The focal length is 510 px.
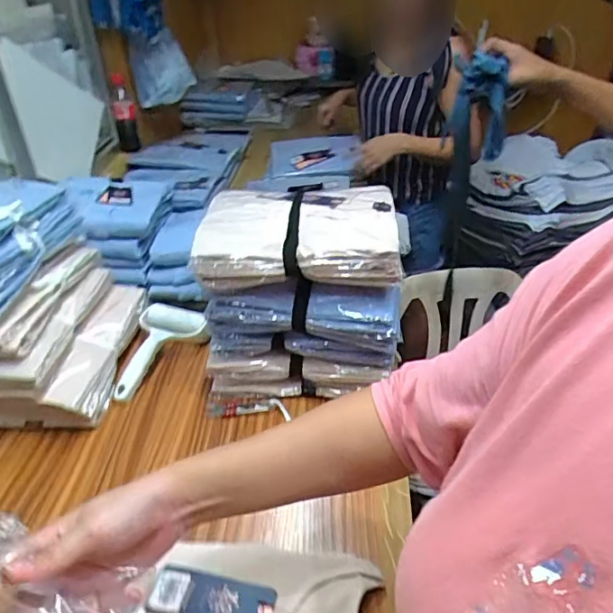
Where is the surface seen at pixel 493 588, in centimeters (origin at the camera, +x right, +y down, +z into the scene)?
(8.4, 12.6, 22.7)

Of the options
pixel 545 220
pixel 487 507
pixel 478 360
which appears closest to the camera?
pixel 487 507

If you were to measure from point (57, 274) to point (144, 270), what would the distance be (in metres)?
0.177

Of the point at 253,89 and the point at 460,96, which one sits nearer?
the point at 460,96

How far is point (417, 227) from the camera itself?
4.719ft

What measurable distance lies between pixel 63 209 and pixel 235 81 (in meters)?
1.354

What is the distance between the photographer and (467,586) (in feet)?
0.780

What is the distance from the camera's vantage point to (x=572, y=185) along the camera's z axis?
69.77 inches

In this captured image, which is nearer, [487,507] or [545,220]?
[487,507]

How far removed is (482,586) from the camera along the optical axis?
23.1cm

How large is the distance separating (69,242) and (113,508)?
1.792 feet

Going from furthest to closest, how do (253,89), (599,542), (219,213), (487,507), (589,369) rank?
(253,89)
(219,213)
(487,507)
(589,369)
(599,542)

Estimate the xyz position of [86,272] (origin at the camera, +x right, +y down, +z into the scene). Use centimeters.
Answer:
(-34.8, -5.3, 80.1)

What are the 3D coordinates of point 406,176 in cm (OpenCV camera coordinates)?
(26.2, -34.2, 133.2)

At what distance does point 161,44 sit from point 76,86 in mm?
227

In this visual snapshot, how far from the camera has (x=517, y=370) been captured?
260 millimetres

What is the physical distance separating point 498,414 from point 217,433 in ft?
1.668

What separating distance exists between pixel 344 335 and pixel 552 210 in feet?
4.341

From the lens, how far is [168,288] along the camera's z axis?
897 millimetres

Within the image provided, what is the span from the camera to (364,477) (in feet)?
1.388

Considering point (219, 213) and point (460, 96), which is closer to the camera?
point (219, 213)

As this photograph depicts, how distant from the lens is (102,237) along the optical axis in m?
0.860

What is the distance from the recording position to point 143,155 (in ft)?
4.379
